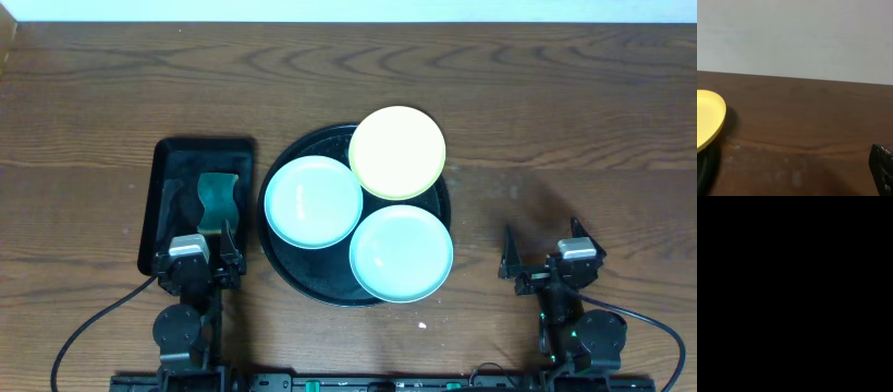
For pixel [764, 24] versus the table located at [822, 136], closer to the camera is the table located at [822, 136].
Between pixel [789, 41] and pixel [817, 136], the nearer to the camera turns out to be pixel [817, 136].
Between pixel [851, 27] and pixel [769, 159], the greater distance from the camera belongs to pixel [851, 27].
